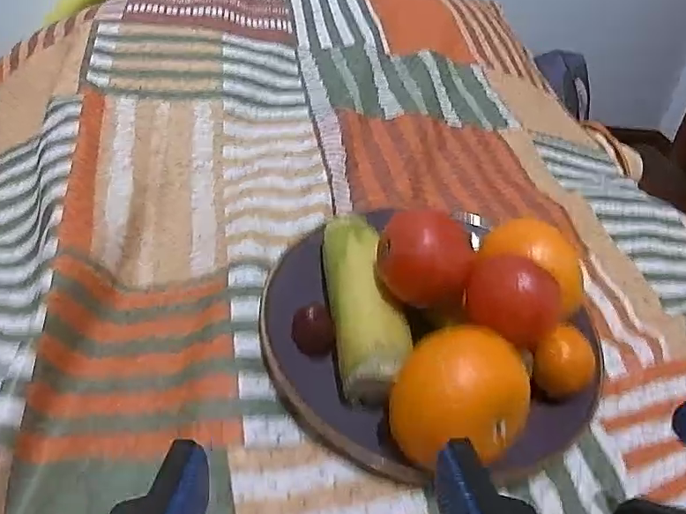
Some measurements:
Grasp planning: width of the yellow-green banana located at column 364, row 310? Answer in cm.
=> 3.3 centimeters
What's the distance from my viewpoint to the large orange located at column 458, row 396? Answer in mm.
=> 209 millimeters
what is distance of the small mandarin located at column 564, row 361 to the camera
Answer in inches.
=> 10.3 inches
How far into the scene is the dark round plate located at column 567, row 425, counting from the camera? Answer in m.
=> 0.258 meters
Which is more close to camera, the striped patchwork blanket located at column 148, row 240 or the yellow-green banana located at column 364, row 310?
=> the yellow-green banana
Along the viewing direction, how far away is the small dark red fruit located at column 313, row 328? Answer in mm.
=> 271 millimeters
